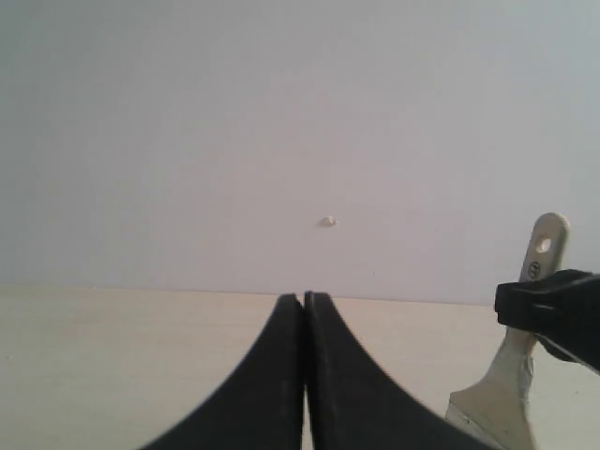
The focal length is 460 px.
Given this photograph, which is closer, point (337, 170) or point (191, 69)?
point (191, 69)

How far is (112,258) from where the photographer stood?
66.5cm

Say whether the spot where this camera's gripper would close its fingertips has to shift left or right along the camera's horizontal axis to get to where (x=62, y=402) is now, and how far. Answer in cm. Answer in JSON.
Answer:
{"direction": "left", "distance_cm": 22.9}

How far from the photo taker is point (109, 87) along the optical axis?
585mm

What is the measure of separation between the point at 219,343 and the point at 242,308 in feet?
0.311

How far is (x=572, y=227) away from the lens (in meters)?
0.723

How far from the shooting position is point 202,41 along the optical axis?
57.6cm

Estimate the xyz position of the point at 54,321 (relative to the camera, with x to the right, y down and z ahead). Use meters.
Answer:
(-0.307, 0.147, 0.588)

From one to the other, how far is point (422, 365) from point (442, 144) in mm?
299

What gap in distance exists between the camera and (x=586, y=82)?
0.643 meters

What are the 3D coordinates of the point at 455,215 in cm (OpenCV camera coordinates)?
(23.6, 1.6, 69.6)

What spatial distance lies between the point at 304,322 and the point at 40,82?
1.968 feet

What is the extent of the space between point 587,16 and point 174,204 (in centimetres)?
60.7

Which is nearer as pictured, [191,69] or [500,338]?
[191,69]

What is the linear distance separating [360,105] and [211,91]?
198mm

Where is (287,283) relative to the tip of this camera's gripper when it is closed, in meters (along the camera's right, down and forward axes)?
(-0.019, 0.090, 0.589)

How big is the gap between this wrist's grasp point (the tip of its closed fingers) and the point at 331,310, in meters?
0.017

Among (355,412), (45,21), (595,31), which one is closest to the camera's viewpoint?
(355,412)

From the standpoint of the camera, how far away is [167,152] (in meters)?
0.620

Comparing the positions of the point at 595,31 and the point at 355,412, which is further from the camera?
the point at 595,31

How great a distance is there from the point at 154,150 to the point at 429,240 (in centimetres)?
42.3

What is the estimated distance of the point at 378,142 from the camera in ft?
2.116

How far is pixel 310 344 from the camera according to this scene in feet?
0.308

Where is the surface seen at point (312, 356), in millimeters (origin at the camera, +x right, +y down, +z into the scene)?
(3, 30, 91)

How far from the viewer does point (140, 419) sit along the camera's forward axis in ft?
1.438

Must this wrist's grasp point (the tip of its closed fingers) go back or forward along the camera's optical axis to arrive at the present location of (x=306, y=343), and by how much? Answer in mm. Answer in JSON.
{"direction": "back", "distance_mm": 23}

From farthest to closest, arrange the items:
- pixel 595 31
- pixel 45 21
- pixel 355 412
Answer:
pixel 595 31, pixel 45 21, pixel 355 412
